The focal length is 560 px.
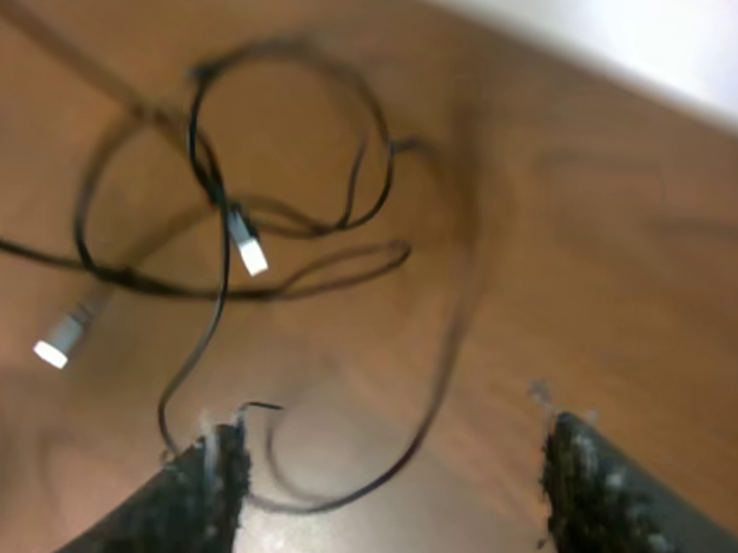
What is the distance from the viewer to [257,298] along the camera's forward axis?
50.0 centimetres

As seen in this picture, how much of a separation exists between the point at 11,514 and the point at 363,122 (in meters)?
0.48

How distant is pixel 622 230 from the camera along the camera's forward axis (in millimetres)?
432

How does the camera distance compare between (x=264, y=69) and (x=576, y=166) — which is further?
(x=264, y=69)

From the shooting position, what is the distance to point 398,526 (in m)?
0.41

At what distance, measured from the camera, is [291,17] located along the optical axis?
587mm

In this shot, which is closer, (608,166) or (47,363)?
(608,166)

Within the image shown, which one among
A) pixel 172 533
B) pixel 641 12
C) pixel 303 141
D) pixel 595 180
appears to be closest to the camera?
pixel 172 533

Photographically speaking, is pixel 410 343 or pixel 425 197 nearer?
pixel 410 343

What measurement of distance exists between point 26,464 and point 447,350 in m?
0.40

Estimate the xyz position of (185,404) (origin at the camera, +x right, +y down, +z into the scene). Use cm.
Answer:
(-15.9, 11.2, 48.8)

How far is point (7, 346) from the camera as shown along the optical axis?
55.8 centimetres

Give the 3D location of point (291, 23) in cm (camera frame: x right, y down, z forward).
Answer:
(-8.1, -26.8, 58.5)

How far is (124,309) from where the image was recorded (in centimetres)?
53.4

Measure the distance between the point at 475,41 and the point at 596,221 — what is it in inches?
8.30

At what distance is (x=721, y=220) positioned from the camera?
1.360ft

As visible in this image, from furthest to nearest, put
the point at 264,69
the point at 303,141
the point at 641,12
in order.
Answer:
the point at 264,69 → the point at 303,141 → the point at 641,12

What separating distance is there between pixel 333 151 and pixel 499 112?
15.6 centimetres

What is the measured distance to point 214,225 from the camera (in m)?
0.54

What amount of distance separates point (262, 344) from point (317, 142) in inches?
7.78

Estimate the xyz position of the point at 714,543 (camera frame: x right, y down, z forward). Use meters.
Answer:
(0.036, 0.028, 0.057)

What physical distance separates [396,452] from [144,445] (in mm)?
224

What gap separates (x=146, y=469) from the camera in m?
0.48
